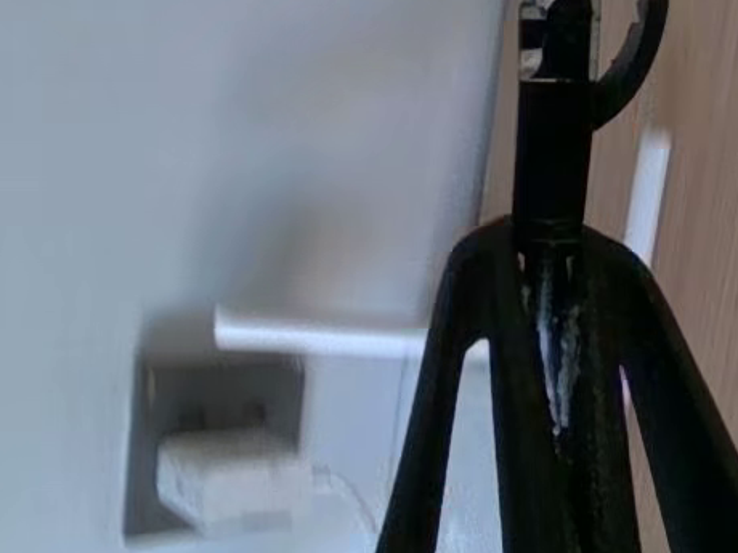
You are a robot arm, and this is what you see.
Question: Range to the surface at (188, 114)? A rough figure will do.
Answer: The surface at (188, 114) sits about 19 inches away.

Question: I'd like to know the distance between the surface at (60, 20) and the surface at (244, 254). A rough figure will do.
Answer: Close to 5 inches.

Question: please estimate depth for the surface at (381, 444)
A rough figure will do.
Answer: Depth: 22 inches.

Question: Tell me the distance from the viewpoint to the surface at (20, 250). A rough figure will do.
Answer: The surface at (20, 250) sits about 17 inches away.

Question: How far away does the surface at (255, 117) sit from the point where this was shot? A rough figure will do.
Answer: It's 19 inches away.

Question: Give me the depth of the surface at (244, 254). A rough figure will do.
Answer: Somewhere near 20 inches.

